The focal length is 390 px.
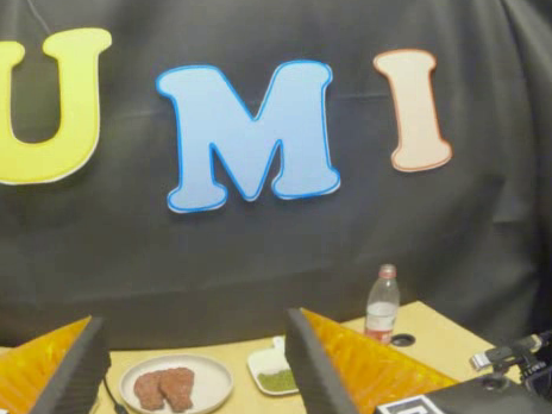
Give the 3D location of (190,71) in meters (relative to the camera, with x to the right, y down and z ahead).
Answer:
(-0.171, -0.319, 0.731)

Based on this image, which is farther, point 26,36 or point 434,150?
point 434,150

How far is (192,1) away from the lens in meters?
0.720

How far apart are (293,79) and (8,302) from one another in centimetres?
86.1

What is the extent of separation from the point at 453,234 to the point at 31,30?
1.208m

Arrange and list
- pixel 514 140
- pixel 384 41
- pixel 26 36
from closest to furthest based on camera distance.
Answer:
pixel 26 36 → pixel 384 41 → pixel 514 140

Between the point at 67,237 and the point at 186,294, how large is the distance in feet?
0.945

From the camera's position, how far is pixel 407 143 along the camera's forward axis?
35.53 inches

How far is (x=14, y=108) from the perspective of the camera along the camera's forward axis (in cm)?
62.6

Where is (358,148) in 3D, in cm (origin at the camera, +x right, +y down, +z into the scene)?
(19.6, -14.8, 86.3)

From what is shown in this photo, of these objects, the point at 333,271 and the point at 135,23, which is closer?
the point at 135,23

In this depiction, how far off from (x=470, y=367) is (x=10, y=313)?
3.275ft

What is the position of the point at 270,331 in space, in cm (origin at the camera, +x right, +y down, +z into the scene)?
(0.0, 33.8, 87.2)

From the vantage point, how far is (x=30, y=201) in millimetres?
656

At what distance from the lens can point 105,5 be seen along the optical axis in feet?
2.168

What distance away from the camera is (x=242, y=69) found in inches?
30.40

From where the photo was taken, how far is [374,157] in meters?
0.877

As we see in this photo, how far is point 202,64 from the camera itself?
0.745m

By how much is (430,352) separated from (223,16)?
38.09 inches

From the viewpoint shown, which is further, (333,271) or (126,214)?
(333,271)

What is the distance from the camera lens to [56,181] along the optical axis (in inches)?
26.30

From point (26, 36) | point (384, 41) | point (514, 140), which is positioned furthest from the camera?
point (514, 140)

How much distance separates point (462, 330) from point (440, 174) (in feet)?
1.474
